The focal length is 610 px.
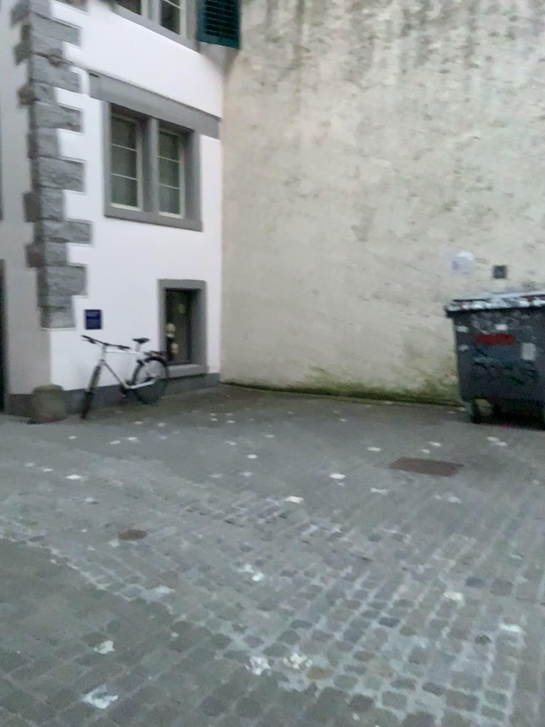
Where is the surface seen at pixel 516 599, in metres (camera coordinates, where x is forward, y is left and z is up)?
(2.84, -1.15, -1.14)

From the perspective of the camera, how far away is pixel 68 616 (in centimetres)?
265

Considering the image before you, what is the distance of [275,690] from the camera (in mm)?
2145

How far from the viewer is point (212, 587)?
9.69 feet

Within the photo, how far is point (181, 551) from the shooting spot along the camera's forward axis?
3.43 metres

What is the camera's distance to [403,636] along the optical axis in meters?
2.51

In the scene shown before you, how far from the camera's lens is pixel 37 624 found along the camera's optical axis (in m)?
2.57

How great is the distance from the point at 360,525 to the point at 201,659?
168cm

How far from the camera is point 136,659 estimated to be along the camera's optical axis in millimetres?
2316

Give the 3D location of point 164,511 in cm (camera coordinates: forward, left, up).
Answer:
(414, 73, -107)

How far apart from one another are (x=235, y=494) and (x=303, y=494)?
1.66ft

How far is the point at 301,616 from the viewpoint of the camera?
2672 mm

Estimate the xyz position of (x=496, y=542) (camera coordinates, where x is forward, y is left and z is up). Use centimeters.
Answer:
(347, -129, -107)

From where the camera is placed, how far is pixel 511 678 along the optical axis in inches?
87.7

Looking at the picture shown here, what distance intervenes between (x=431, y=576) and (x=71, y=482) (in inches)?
119
